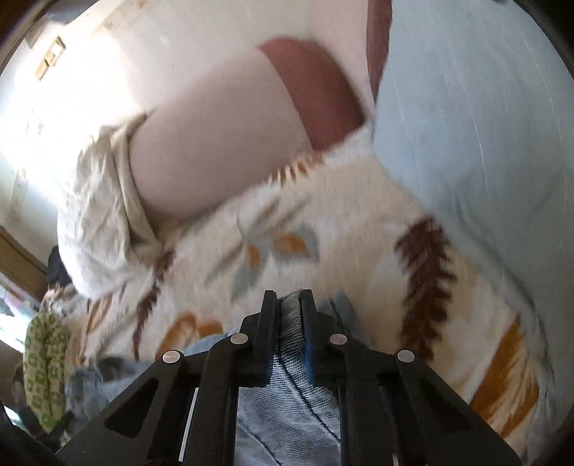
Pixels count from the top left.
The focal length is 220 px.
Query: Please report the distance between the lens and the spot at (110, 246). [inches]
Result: around 13.1in
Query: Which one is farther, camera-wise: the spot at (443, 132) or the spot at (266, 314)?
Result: the spot at (443, 132)
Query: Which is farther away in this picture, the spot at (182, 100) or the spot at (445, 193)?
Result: the spot at (182, 100)
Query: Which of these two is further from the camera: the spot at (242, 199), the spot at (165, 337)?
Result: the spot at (242, 199)
